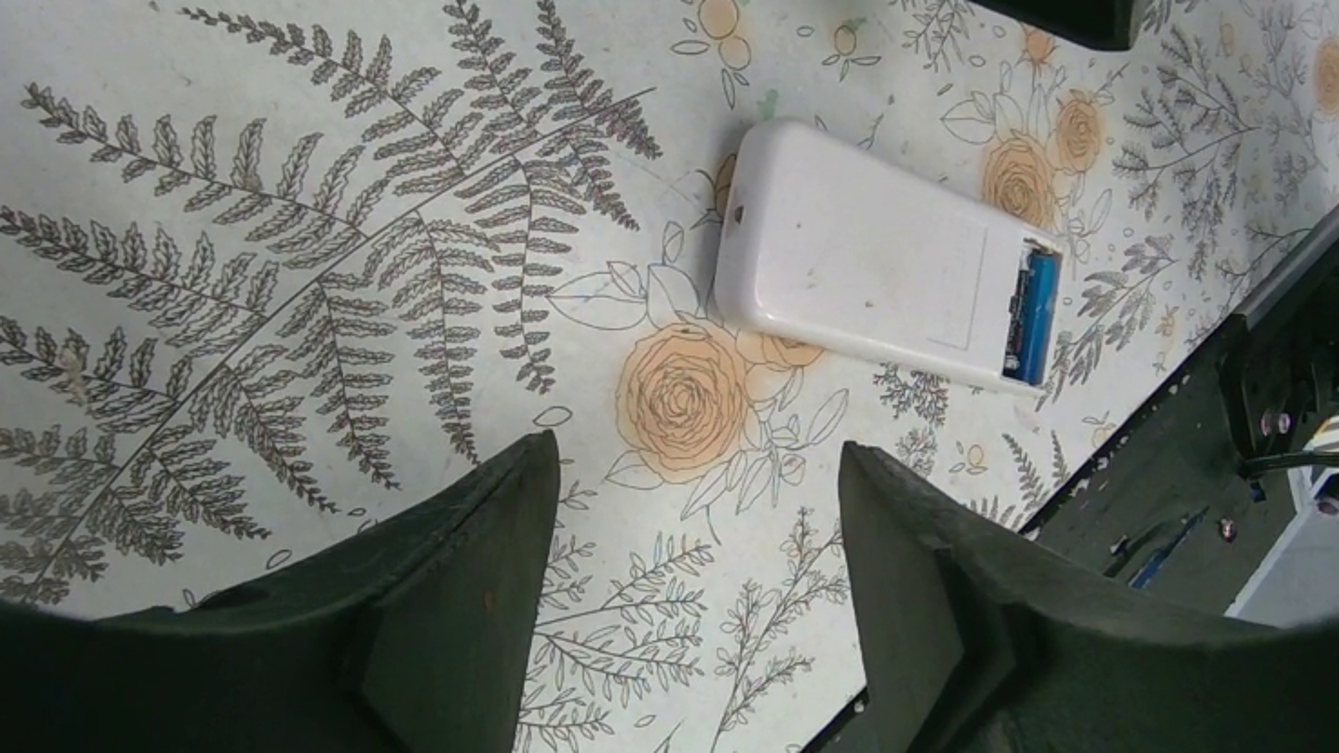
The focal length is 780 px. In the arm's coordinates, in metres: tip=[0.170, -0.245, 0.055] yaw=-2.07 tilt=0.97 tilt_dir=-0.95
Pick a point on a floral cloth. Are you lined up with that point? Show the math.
Floral cloth: pixel (336, 204)
Going straight down, the gripper lands at: (596, 437)
Gap right in the image ≈ -0.057 m
Gap up in the image ≈ 0.050 m
Image right, in the arm's axes = (cos(yaw), sin(yaw)) = (cos(-2.07), sin(-2.07)) = (-0.479, -0.878)
Image up, in the arm's axes = (-sin(yaw), cos(yaw)) = (0.878, -0.479)
Move = gap right × image right + gap up × image up = -0.057 × (-0.479, -0.878) + 0.050 × (0.878, -0.479) = (0.071, 0.026) m
Target = tip + move = (0.170, -0.245) + (0.071, 0.026) = (0.241, -0.219) m
Distance to move = √(0.071² + 0.026²) = 0.076 m
Lined up (within 0.02 m)? 0.076 ≥ 0.02, so no
